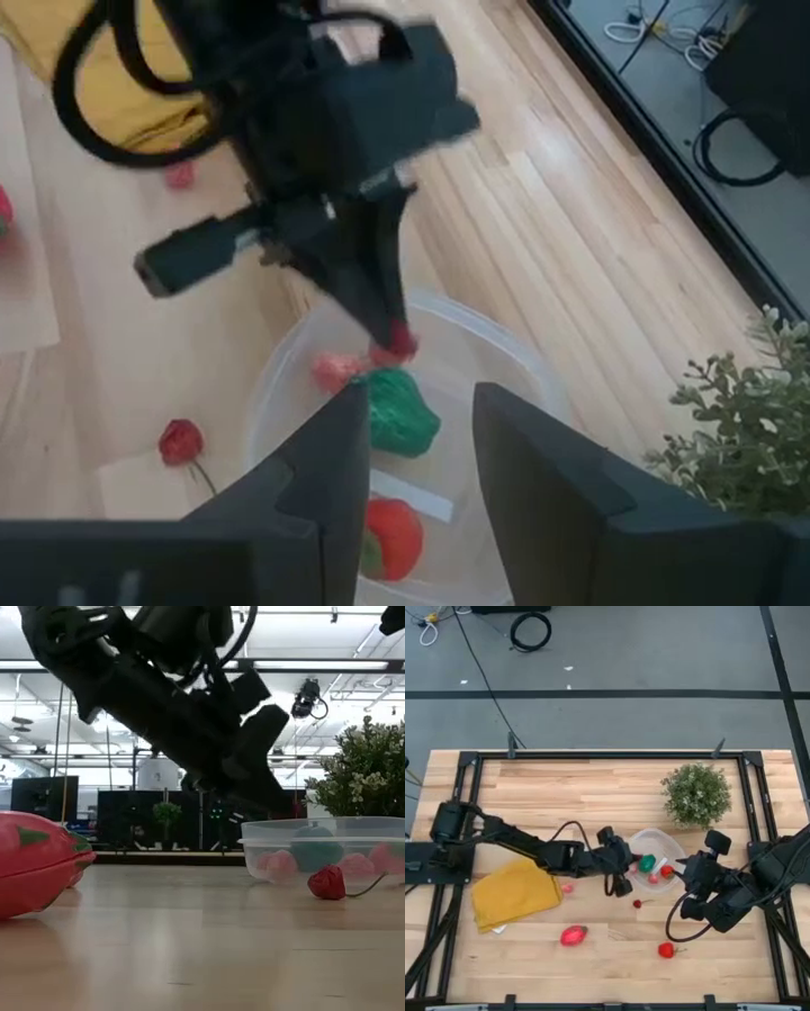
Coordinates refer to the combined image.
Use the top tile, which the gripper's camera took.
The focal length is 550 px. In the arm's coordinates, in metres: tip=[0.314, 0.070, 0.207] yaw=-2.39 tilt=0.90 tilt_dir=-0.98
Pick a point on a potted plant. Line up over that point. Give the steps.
Potted plant: at (803, 404)
Going straight down, the gripper lands at: (316, 543)
Offset right in the picture ~ 0.193 m
Offset up in the picture ~ 0.043 m
Picture right, in the arm's axes = (cos(yaw), sin(yaw)) = (cos(-2.39), sin(-2.39)) = (-0.731, -0.683)
Picture up, in the arm's axes = (-sin(yaw), cos(yaw)) = (0.683, -0.731)
Move = offset right * picture right + offset up * picture up = 0.193 * (-0.731, -0.683) + 0.043 * (0.683, -0.731) = (-0.112, -0.163) m
Target = tip + move = (0.314, 0.070) + (-0.112, -0.163) = (0.202, -0.093) m
Length of the move = sqrt((-0.112)**2 + (-0.163)**2) = 0.198 m
Already lined up (within 0.02 m)? 0.198 >= 0.02, so no
